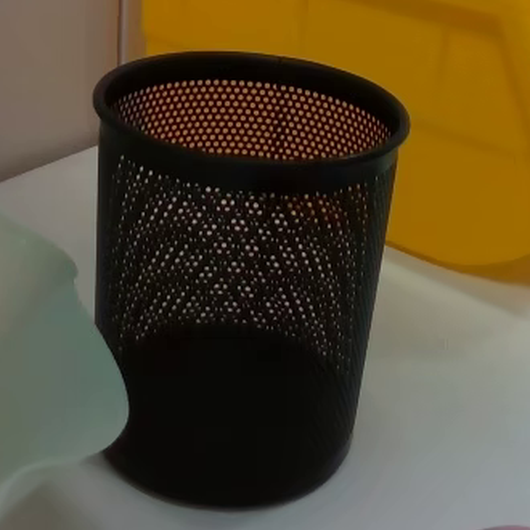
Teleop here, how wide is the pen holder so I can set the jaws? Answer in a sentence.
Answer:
I'd estimate 0.076 m.
